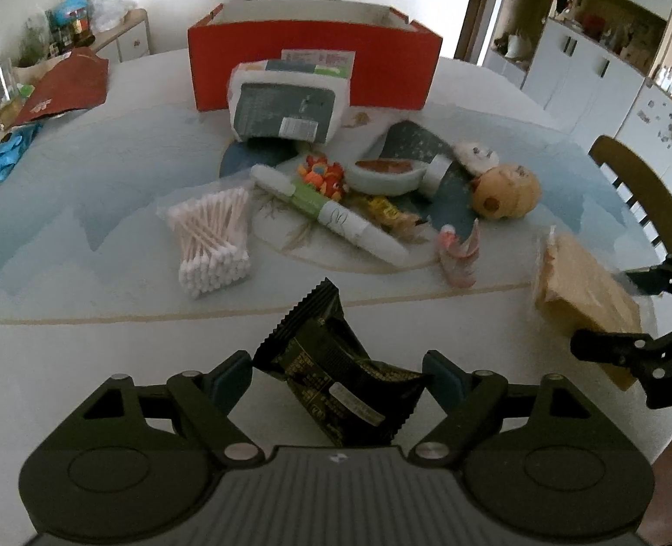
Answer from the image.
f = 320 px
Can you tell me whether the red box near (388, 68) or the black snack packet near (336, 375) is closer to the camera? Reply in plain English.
In the comparison between the red box near (388, 68) and the black snack packet near (336, 375), the closer to the camera is the black snack packet.
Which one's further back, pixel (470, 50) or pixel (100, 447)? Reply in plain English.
Of pixel (470, 50) and pixel (100, 447), the more remote from the camera is pixel (470, 50).
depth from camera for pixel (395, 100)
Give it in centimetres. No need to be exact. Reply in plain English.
Pixel (395, 100) is at a depth of 36 cm.
